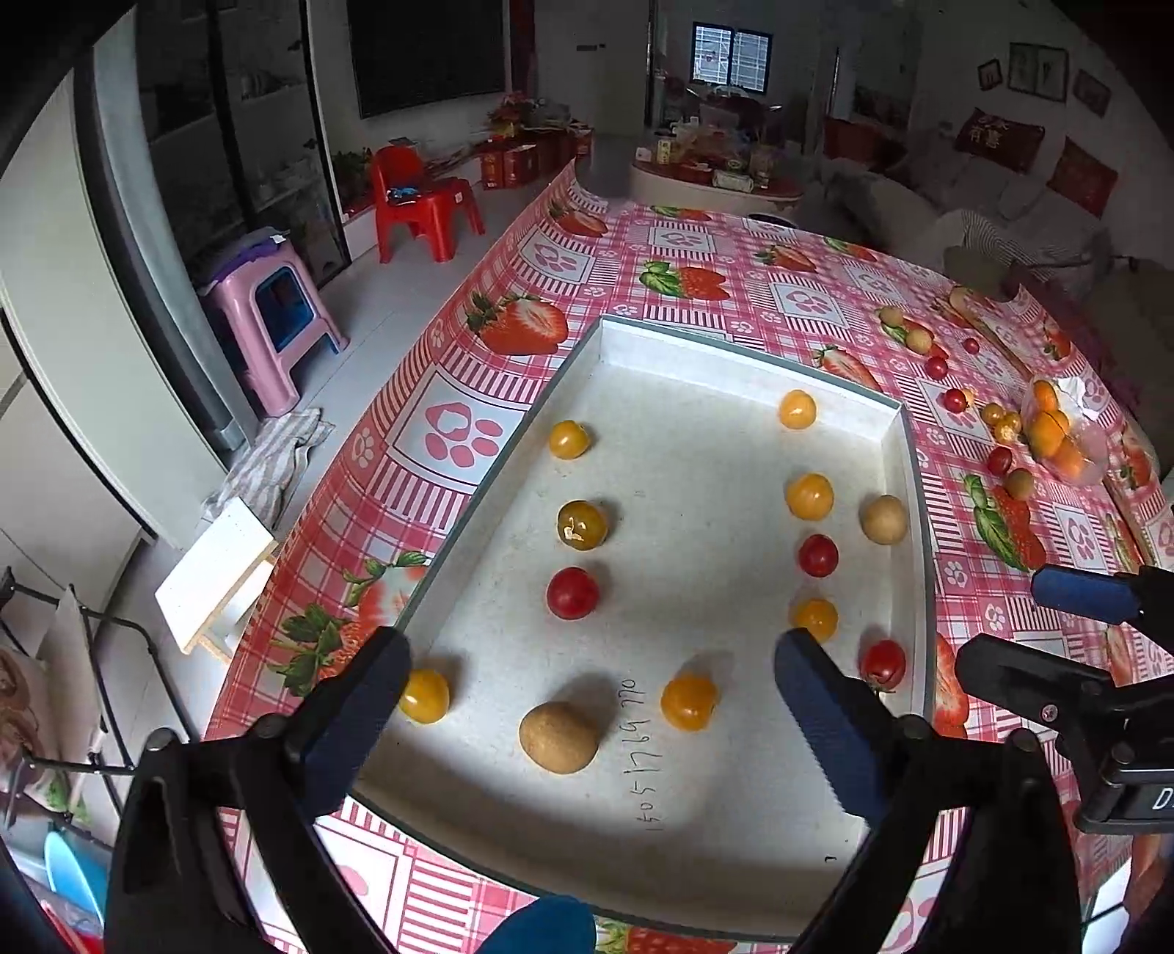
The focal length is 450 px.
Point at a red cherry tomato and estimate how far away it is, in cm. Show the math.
Pixel: (572, 591)
Edge pixels: (552, 613), (590, 575)
Apparent span = √((590 - 552)² + (613 - 575)²) = 54 px
Actual span ≈ 2.1 cm
Depth = focal length × actual span / apparent span = 450 × 2.1 / 54 = 17.5 cm
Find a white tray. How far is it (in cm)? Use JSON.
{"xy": [748, 839], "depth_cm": 13.1}
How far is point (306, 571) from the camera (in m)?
0.163
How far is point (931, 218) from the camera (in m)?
1.139
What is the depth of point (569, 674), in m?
0.174
